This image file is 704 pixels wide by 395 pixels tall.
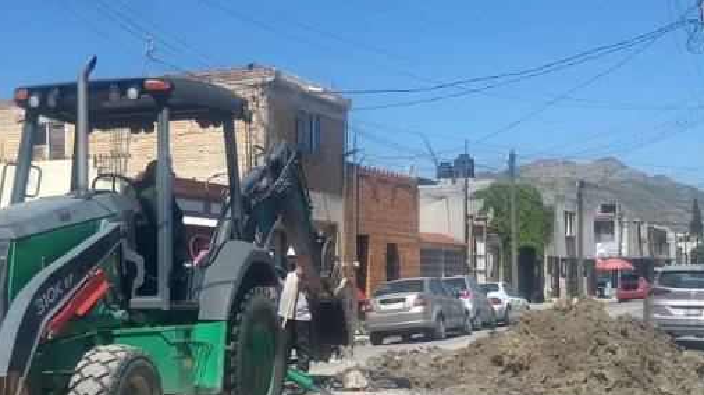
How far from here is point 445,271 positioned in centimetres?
4679

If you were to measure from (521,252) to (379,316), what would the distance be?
30.9 meters

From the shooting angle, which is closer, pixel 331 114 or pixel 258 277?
pixel 258 277

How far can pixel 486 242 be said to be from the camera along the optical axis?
53586 millimetres

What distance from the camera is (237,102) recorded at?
10832 millimetres

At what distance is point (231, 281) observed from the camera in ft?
32.8

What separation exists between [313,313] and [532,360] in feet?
13.3

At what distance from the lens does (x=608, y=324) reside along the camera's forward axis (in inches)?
684

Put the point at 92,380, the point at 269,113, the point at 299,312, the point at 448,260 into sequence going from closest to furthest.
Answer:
1. the point at 92,380
2. the point at 299,312
3. the point at 269,113
4. the point at 448,260

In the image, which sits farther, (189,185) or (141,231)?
(189,185)

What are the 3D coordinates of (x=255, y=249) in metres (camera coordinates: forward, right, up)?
(10.70, -0.87, -0.47)

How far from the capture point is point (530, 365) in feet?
50.7

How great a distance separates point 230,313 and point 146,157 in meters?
13.5

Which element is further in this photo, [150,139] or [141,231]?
[150,139]

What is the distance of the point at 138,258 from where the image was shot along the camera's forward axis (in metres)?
9.42

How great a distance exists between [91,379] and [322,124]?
25.9 metres

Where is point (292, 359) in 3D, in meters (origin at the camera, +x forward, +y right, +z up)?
(12.13, -0.61, -1.66)

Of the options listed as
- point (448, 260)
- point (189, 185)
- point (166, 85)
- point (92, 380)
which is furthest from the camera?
point (448, 260)

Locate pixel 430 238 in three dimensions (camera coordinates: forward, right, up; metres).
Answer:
(44.70, 2.86, -1.53)

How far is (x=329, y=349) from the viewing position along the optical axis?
12.9 metres

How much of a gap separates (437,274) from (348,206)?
1195 cm

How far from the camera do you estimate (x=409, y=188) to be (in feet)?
131

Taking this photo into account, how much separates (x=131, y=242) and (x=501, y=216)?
151 ft
